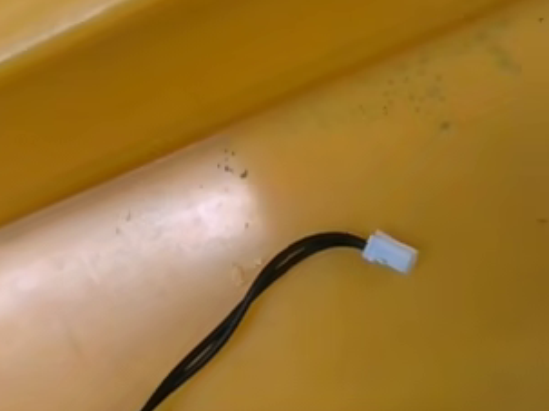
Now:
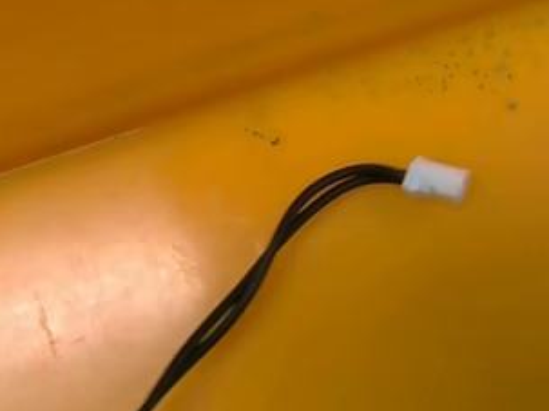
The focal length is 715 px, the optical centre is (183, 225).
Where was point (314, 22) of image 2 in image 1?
[257, 88]
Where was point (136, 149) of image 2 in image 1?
[129, 189]
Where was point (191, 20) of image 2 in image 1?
[148, 113]
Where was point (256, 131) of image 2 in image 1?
[226, 166]
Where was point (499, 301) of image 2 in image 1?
[438, 296]
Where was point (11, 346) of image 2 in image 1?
[48, 358]
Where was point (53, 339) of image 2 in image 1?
[79, 350]
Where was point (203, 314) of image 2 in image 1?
[196, 322]
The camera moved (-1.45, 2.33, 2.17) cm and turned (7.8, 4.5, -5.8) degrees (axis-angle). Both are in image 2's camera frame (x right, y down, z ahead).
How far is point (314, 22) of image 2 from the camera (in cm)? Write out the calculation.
In image 1: (257, 88)
Lens distortion: small
With the camera's turn undone = (257, 88) rotated by (-7.8, -4.5, 5.8) degrees = (208, 192)
Parallax in y = 192 − 22 = 170 px
Pixels from centre = 192 − 225 = -33 px
Depth = (focal length × move down − pixels from centre × move ahead) / parallax = (715 × 2.33 − (-33) × 2.17) / 170 = (1665.95 − (-71.61)) / 170 = 1737.56 / 170 = 10.2 cm
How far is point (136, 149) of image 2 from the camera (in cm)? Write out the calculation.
In image 1: (129, 189)
Lens distortion: small
With the camera's turn undone = (129, 189) rotated by (-7.8, -4.5, 5.8) degrees = (71, 278)
Parallax in y = 278 − 149 = 129 px
Pixels from centre = 278 − 225 = 53 px
Depth = (focal length × move down − pixels from centre × move ahead) / parallax = (715 × 2.33 − 53 × 2.17) / 129 = (1665.95 − 115.01) / 129 = 1550.94 / 129 = 12.0 cm
